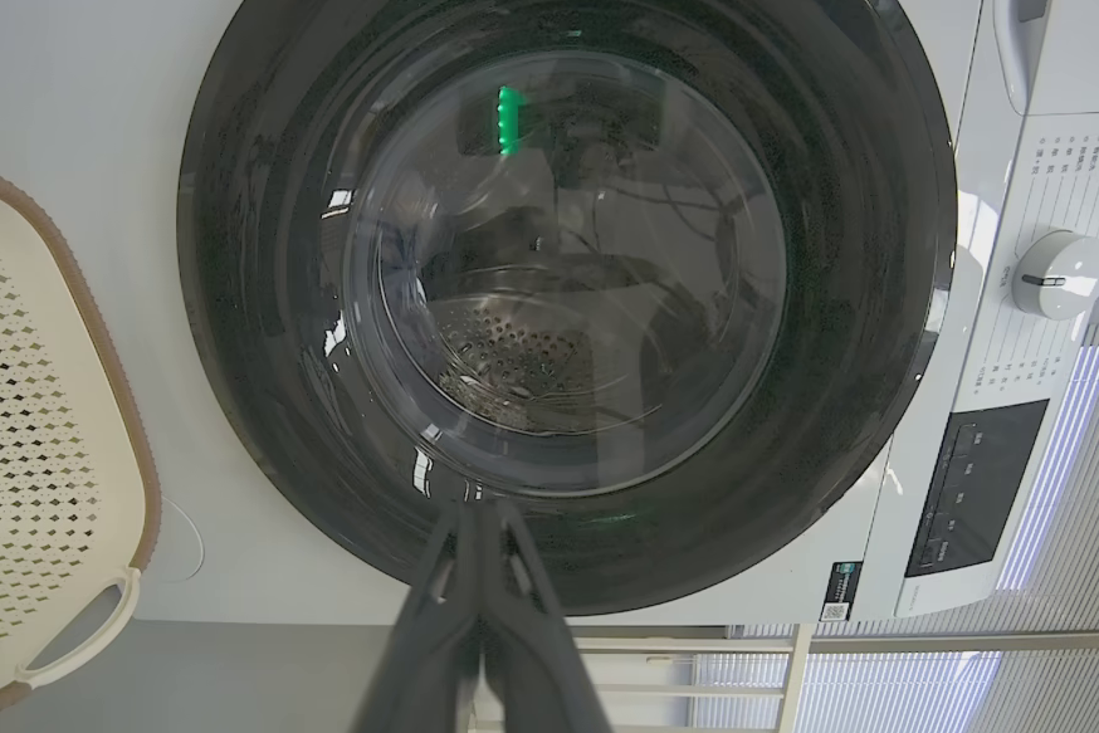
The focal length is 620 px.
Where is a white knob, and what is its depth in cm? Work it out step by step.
Location: (1059, 270)
Edge pixels: (1048, 319), (1072, 231)
Apparent size = sqrt((1072 - 1048)^2 + (319 - 231)^2) = 91 px
Real size: about 5.4 cm
Depth = focal length * real size / apparent size = 620 * 5.4 / 91 = 36.8 cm
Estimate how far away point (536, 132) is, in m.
0.387
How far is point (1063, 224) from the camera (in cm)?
36.4
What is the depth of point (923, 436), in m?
0.426
